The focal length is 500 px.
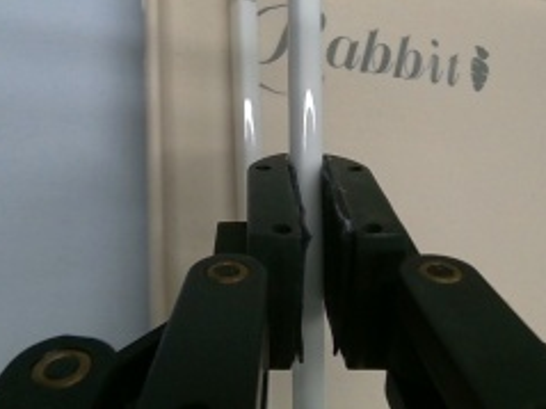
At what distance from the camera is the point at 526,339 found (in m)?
0.06

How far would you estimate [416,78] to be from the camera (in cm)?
16.6

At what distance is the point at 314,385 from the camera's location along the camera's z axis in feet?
0.32

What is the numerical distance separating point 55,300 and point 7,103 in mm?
48

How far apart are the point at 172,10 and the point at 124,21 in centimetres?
1.3

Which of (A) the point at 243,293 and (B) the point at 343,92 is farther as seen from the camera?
(B) the point at 343,92

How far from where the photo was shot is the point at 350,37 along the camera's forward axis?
0.514 feet

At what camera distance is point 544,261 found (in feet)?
0.57

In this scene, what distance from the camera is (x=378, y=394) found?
0.13 m

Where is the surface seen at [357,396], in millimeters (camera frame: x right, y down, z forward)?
(22, 51, 131)

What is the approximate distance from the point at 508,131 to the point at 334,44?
0.249 ft

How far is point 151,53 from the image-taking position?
0.393 feet

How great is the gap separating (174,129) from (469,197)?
0.327 feet

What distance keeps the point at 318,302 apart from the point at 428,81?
10.3cm

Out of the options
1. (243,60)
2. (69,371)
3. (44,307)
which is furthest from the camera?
(243,60)

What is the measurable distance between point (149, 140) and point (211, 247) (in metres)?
0.03

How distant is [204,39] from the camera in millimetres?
136

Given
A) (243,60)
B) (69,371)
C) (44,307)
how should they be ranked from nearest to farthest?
(69,371)
(44,307)
(243,60)

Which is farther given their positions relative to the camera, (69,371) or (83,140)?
(83,140)

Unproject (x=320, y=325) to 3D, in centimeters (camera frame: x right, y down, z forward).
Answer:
(0.9, 2.4, 9.8)

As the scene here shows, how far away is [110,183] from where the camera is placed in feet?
0.40

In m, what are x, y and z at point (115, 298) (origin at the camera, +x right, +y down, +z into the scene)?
(-0.037, 0.022, 0.117)

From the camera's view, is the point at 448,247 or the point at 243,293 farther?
the point at 448,247
